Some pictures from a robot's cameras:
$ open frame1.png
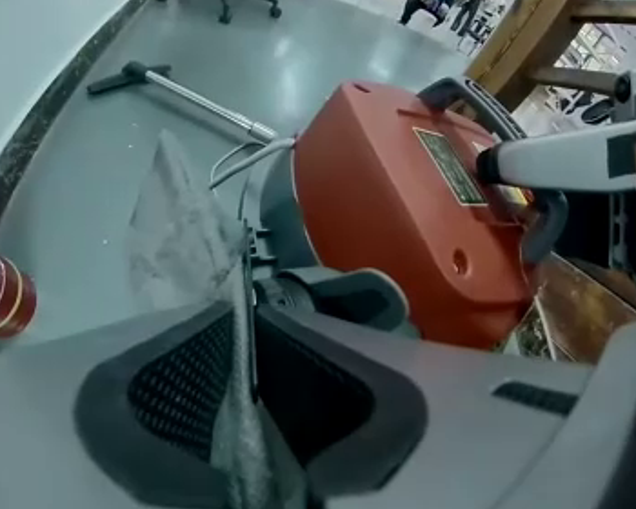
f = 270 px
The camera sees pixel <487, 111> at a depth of 160 mm.
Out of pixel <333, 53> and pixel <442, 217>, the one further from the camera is pixel <333, 53>.
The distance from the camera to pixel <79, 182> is 410 mm.
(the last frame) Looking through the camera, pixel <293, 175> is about 185 mm away.
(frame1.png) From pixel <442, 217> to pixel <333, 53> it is 1407 mm.
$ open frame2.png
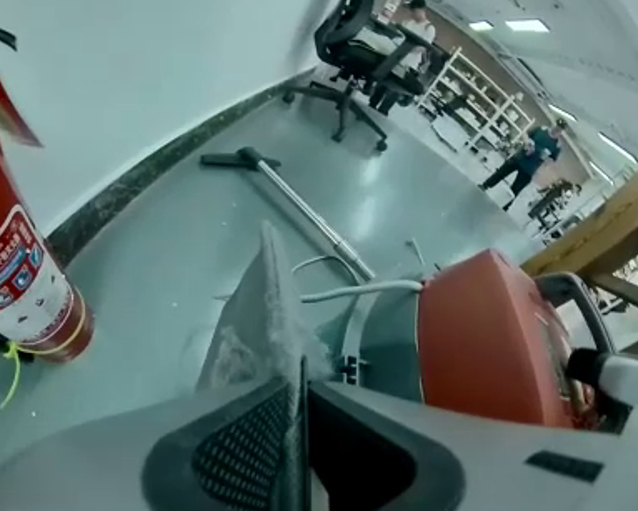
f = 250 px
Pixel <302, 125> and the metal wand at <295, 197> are 694 mm apart.
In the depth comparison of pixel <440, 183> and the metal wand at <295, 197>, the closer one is the metal wand at <295, 197>.
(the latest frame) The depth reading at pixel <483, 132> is 4947 mm.
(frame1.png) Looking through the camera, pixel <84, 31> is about 395 mm away.
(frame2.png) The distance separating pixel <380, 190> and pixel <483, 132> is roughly 5733 mm.
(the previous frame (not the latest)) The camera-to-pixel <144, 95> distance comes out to 550 mm.
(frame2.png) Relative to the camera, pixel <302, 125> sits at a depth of 1180 mm.
